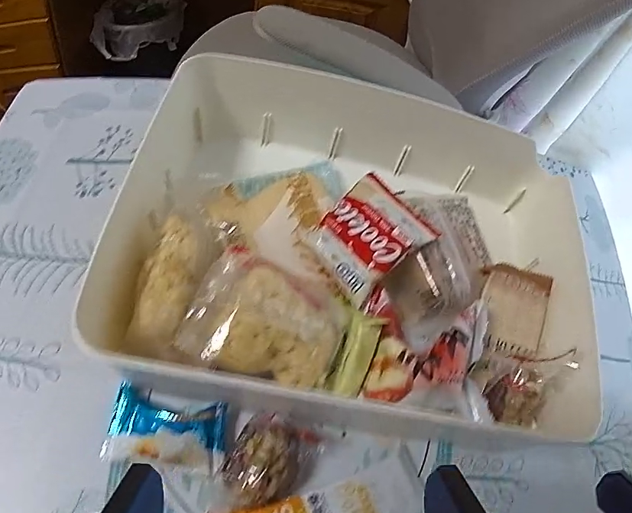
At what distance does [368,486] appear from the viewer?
259 millimetres

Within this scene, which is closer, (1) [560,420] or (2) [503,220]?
(1) [560,420]

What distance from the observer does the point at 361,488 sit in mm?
258

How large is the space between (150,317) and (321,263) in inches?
4.94

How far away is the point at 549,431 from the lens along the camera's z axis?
0.918 feet

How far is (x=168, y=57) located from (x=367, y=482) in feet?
4.394

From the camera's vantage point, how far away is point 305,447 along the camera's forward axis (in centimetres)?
27.2

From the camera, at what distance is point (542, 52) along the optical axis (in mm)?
436

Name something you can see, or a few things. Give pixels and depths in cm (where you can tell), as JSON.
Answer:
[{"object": "blue pack", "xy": [170, 426], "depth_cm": 25.4}, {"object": "white bin", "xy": [552, 431]}, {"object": "nut bag", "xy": [264, 456], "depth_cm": 24.4}]

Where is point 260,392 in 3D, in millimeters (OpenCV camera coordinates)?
(-27, 66, 222)

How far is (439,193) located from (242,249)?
20.7 cm

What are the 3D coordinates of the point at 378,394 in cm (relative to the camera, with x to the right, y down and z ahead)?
(3.8, 8.1, 26.9)

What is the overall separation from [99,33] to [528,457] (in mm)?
1393

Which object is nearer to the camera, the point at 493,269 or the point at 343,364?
the point at 343,364

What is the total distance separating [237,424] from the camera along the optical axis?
275 millimetres

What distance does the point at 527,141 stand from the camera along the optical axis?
355mm

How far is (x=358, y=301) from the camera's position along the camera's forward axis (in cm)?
30.4

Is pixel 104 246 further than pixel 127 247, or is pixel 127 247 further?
pixel 127 247
